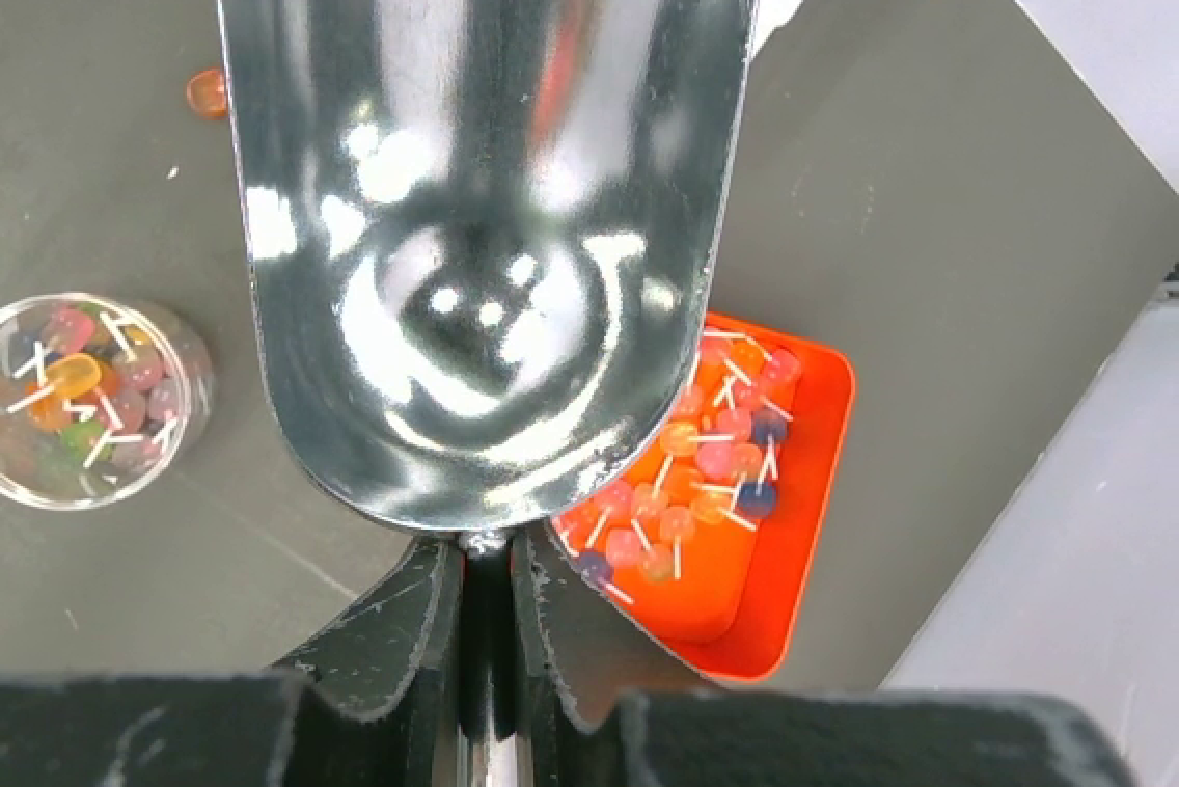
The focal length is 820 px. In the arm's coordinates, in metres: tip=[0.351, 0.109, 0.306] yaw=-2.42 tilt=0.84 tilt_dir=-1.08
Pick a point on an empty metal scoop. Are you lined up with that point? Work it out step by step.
Empty metal scoop: at (486, 175)
Going straight down, the gripper lands at: (362, 415)
Error right in the image ~ -0.009 m (as if seen from straight overhead; perspective puts the point's pixel right of the landing spot)
Error up in the image ~ 0.055 m
Image right, in the arm's axes = (cos(yaw), sin(yaw)) = (cos(-2.42), sin(-2.42)) = (-0.751, -0.661)
Image up, in the arm's axes = (-sin(yaw), cos(yaw)) = (0.661, -0.751)
Move = error right * image right + error up * image up = -0.009 * (-0.751, -0.661) + 0.055 * (0.661, -0.751) = (0.043, -0.035) m
Target = tip + move = (0.351, 0.109) + (0.043, -0.035) = (0.394, 0.074) m
Length of the move = sqrt(0.043**2 + (-0.035)**2) = 0.055 m
Lined up (within 0.02 m)? 0.055 >= 0.02, so no
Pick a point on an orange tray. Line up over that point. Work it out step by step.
Orange tray: at (787, 601)
Going straight down, the gripper lands at: (362, 415)
Error right in the image ~ 0.223 m
Error up in the image ~ -0.101 m
Image right, in the arm's axes = (cos(yaw), sin(yaw)) = (cos(-2.42), sin(-2.42)) = (-0.751, -0.661)
Image up, in the arm's axes = (-sin(yaw), cos(yaw)) = (0.661, -0.751)
Move = error right * image right + error up * image up = 0.223 * (-0.751, -0.661) + (-0.101) * (0.661, -0.751) = (-0.234, -0.072) m
Target = tip + move = (0.351, 0.109) + (-0.234, -0.072) = (0.117, 0.037) m
Length of the move = sqrt((-0.234)**2 + (-0.072)**2) = 0.245 m
Already lined up (within 0.02 m)? 0.245 >= 0.02, so no
